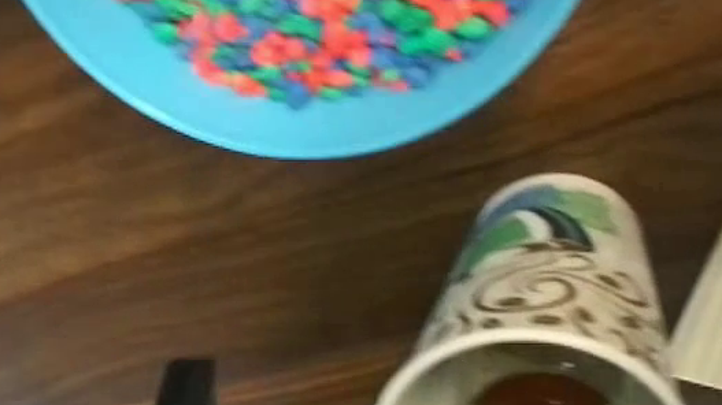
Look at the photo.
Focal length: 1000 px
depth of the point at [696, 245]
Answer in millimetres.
About 361 millimetres.
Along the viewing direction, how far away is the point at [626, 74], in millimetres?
That's 336 millimetres.
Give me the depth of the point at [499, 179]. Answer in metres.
Looks like 0.364 metres.
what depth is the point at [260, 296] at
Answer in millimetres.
Depth: 414 millimetres.
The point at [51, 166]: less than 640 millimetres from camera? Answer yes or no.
Yes
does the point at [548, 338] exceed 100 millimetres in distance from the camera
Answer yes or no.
Yes
